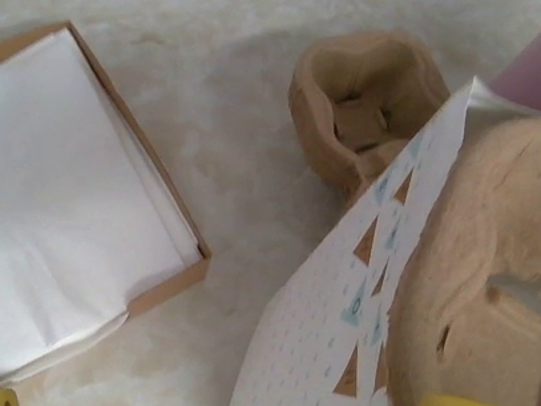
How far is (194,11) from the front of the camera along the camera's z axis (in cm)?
46.6

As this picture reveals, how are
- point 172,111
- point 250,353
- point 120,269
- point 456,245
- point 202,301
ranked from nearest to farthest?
point 456,245 < point 120,269 < point 250,353 < point 202,301 < point 172,111

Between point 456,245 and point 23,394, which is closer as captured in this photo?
point 456,245

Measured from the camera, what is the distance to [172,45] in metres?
0.448

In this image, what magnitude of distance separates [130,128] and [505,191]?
0.910 ft

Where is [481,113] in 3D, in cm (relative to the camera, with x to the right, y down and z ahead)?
(5.4, -2.3, 14.1)

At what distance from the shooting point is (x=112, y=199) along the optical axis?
0.339 m

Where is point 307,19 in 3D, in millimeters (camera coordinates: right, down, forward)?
(32, -165, 484)

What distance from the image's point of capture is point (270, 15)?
478 mm

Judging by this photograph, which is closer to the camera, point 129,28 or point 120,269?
point 120,269

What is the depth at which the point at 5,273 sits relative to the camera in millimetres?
311

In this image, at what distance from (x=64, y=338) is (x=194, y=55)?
26.1 centimetres

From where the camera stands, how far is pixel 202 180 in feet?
1.338

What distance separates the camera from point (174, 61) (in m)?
0.443

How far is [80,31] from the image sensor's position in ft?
1.437

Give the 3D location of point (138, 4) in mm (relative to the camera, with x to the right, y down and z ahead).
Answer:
(-116, -175, 458)

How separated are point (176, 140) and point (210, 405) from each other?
202 millimetres

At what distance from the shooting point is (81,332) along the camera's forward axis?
0.308m

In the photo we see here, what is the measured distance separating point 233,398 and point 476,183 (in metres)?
0.258

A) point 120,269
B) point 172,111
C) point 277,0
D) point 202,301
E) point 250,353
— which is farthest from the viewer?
point 277,0

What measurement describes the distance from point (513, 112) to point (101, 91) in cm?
29.3

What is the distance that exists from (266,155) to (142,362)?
0.613 feet

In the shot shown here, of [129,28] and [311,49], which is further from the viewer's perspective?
[129,28]
